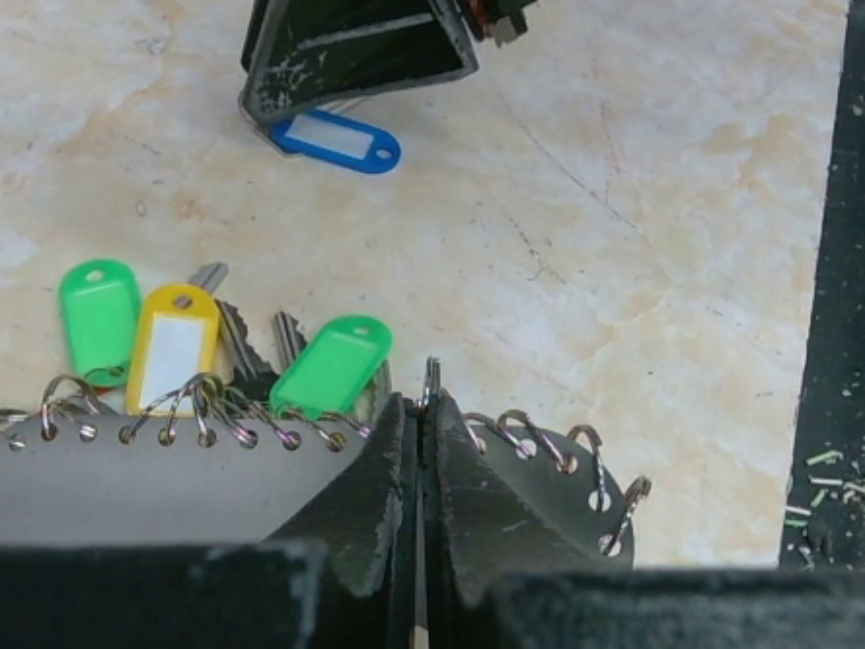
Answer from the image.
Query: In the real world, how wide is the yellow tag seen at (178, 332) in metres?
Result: roughly 0.022 metres
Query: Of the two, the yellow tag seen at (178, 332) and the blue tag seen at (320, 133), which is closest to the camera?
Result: the yellow tag
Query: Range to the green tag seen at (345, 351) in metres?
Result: roughly 0.218 metres
